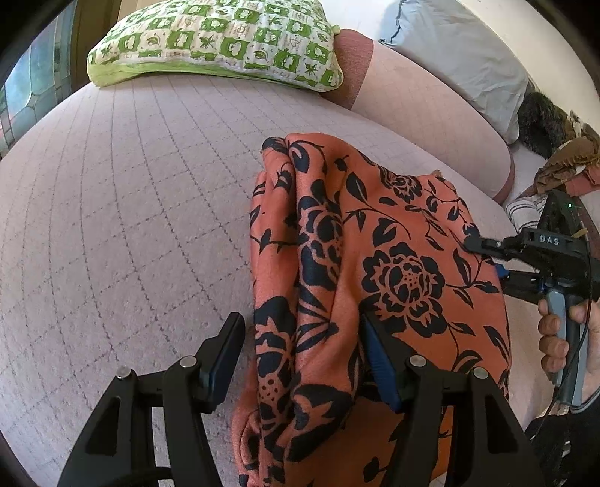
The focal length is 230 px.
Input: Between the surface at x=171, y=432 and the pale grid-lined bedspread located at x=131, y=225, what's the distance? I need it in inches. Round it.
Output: 6 inches
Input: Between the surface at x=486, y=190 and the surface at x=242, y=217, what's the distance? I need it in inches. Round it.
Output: 35 inches
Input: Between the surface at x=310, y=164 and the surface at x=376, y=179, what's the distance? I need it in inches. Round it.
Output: 3 inches
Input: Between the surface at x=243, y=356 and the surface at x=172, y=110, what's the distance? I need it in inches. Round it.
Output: 12 inches
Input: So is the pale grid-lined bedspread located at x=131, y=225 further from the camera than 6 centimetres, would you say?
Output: yes
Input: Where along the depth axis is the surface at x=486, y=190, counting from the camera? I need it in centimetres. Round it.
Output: 62 centimetres
